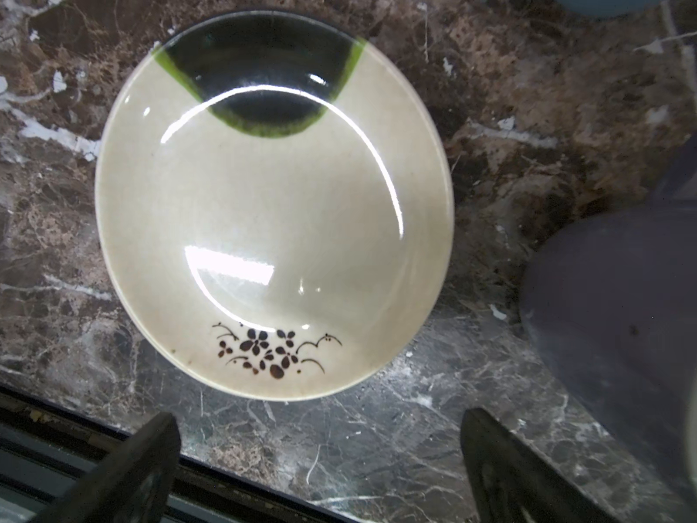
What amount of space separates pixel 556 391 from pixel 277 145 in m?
0.183

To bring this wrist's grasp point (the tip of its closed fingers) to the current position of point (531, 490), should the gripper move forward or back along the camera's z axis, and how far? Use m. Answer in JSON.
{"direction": "back", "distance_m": 0.025}

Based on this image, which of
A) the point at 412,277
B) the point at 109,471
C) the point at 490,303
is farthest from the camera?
the point at 490,303

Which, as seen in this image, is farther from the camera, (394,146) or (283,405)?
(283,405)

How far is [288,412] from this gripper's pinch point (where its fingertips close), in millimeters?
93

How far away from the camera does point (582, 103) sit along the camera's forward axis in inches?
5.59

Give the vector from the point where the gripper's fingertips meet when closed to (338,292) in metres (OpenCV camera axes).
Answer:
(0.004, -0.035, 0.055)

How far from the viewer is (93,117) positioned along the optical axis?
150 millimetres

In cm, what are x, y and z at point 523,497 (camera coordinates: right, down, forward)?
(4.0, 5.1, 7.2)

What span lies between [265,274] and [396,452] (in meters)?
0.123

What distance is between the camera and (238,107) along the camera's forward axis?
0.395ft

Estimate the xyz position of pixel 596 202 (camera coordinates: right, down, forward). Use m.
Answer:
(0.115, -0.026, 0.149)

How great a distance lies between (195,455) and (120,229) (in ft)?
0.473

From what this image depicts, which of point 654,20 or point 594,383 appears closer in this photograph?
point 594,383

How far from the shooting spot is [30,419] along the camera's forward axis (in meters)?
0.190

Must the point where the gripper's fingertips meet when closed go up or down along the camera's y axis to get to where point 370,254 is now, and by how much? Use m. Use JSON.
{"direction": "up", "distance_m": 0.053}

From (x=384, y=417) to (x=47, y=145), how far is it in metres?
0.244

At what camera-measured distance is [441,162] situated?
4.39 inches

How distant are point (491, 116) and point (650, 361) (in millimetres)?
108

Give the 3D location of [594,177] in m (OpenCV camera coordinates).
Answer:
(0.113, -0.037, 0.147)

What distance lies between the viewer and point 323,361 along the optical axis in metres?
0.146

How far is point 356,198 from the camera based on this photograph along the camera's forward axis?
0.136 meters

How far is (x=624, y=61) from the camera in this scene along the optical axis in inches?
5.46

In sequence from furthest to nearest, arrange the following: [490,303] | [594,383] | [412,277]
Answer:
[490,303]
[412,277]
[594,383]

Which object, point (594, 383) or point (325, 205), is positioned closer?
point (594, 383)

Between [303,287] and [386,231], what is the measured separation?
0.049m

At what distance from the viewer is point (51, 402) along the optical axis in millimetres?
184
